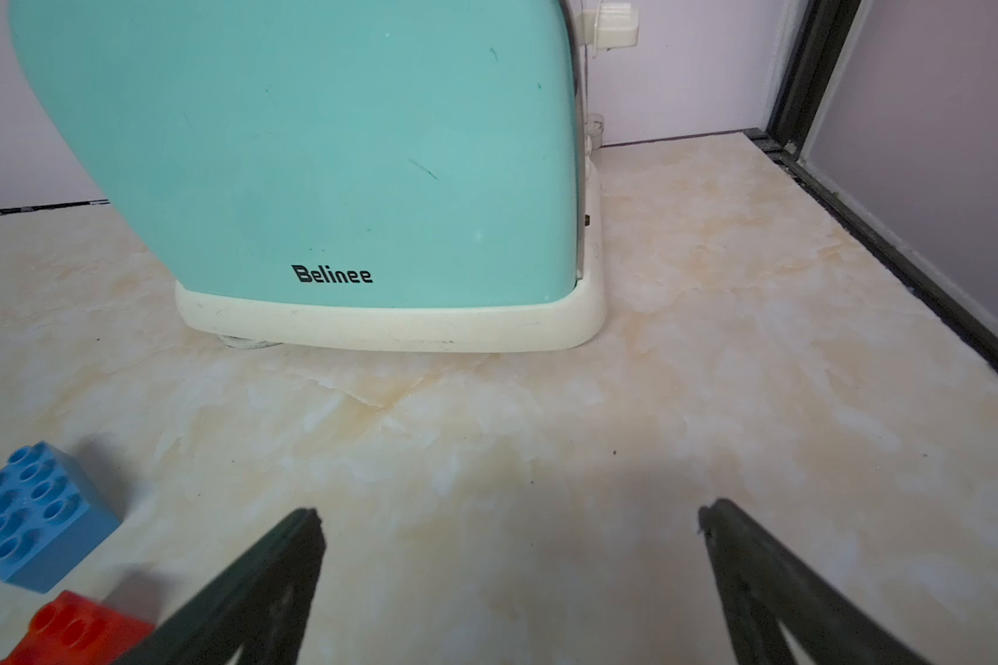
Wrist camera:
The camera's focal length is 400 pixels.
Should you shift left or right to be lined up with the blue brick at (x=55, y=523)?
left
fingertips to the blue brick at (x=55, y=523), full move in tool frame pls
20.1 centimeters left, then 6.8 centimeters down, then 5.1 centimeters forward
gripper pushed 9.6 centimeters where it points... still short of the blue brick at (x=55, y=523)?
no
